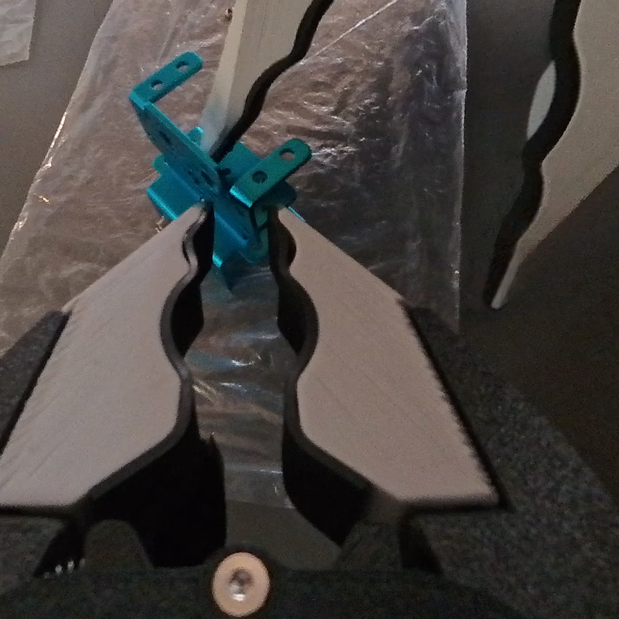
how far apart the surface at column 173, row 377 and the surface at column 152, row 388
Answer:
Straight line: 0.004 m.
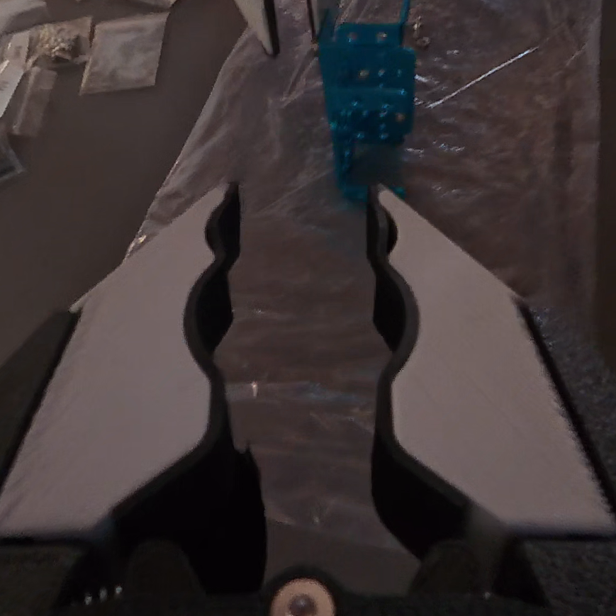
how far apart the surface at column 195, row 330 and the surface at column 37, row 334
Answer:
Straight line: 0.024 m.
